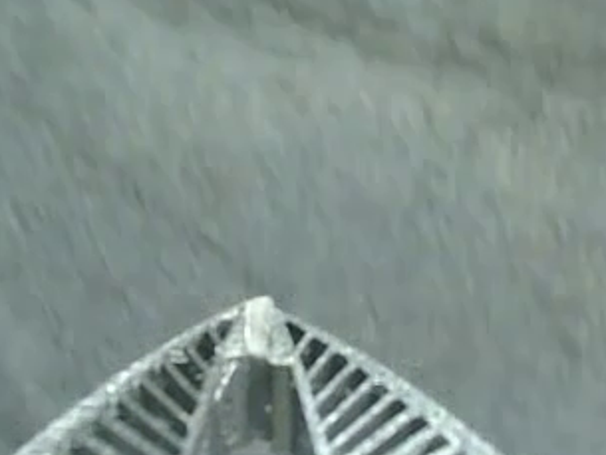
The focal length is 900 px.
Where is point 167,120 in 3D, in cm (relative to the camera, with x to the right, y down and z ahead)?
(-2.5, -2.0, 16.6)

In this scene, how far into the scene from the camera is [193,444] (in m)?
0.103

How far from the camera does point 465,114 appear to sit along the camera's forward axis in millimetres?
173

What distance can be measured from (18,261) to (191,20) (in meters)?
0.055

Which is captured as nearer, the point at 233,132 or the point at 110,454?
the point at 110,454

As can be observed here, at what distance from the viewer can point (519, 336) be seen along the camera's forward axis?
6.34 inches

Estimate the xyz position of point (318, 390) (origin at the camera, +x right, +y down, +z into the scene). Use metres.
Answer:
(0.002, 0.020, 0.114)

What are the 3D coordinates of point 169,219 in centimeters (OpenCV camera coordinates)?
(-2.4, -0.1, 16.1)

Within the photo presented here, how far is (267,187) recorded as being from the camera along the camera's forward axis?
0.164 m

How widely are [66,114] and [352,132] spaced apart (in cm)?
5.2

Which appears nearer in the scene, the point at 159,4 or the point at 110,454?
the point at 110,454

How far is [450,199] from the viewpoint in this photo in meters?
0.167

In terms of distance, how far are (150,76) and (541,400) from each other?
0.302 ft

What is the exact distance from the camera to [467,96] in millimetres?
174

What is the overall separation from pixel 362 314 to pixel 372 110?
40 millimetres

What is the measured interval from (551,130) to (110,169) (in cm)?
8.4

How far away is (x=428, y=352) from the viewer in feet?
0.521

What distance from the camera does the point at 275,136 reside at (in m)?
0.167

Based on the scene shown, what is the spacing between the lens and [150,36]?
171mm

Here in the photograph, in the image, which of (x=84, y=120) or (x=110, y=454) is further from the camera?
(x=84, y=120)
